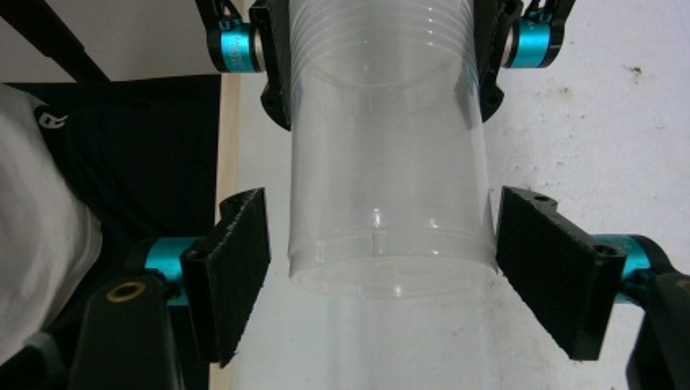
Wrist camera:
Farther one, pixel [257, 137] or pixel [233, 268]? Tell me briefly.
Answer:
Pixel [257, 137], I'd say.
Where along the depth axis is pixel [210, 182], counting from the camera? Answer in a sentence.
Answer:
I'd say 14.2 inches.
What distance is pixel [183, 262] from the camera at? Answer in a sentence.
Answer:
It's 2.8 inches away.
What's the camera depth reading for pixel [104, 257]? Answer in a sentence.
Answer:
Pixel [104, 257] sits about 13.3 inches away.
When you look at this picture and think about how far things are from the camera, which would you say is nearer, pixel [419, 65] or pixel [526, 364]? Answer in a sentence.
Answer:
Pixel [419, 65] is closest.
